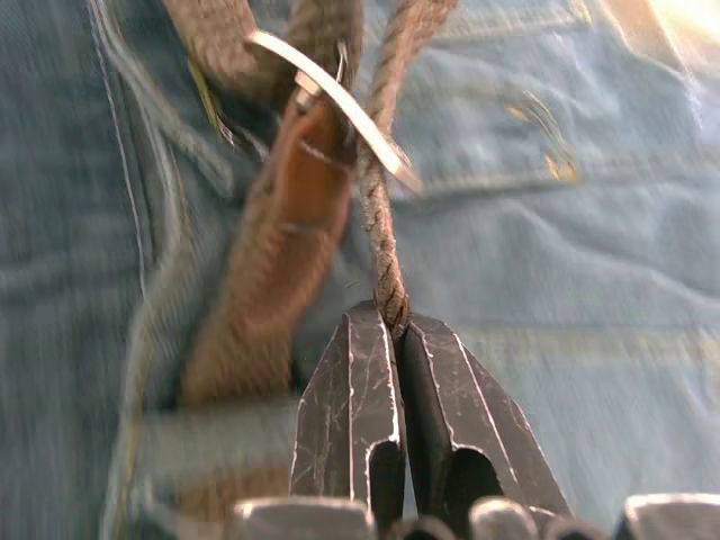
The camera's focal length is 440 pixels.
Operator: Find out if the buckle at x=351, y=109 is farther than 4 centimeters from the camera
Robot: yes
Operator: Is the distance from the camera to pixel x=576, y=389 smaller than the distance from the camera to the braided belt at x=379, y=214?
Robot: no
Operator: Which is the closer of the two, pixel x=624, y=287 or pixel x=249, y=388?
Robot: pixel x=249, y=388
